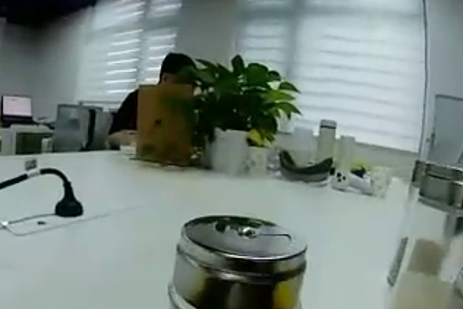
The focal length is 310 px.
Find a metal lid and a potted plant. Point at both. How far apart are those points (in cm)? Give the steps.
Metal lid: pixel (446, 186), depth ≈ 13.9 cm
Potted plant: pixel (241, 103), depth ≈ 86.7 cm
Gap across the image ≈ 24.1 cm
Depth gap = 86.7 - 13.9 = 72.8 cm
Straight-line distance = √(gap across the image² + depth gap²) = √(24.1² + 72.8²) = 76.7 cm
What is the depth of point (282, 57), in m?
2.419
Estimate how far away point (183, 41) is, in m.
2.821
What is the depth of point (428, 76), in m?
1.857
